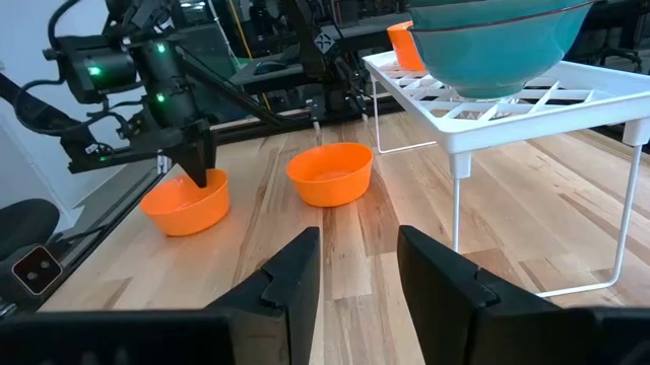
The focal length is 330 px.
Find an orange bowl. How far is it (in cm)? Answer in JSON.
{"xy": [328, 171], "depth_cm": 50.6}
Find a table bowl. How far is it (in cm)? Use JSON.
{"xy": [485, 57], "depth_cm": 20.5}
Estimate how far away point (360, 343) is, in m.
0.252
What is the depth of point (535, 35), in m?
0.191
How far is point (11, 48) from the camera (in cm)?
208.9
